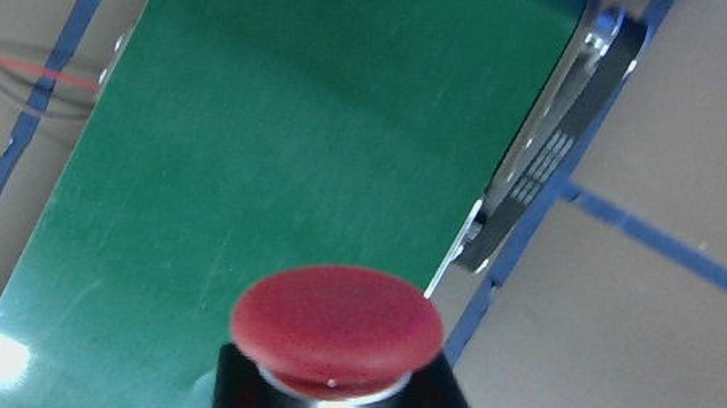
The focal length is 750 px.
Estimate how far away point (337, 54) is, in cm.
28.8
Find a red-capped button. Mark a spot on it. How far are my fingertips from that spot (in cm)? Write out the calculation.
Where the fingertips would meet: pixel (329, 386), depth ≈ 16.0 cm
Red-capped button: pixel (337, 333), depth ≈ 13.4 cm
Forward = object depth − fingertip depth = 13.4 − 16.0 = -2.6 cm
Right of the fingertips ≈ 0.0 cm
Down from the fingertips ≈ -1.9 cm
Distance = √(forward² + right² + down²) = √((-2.6)² + 0.0² + (-1.9)²) = 3.2 cm
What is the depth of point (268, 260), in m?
0.30
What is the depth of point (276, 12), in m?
0.29
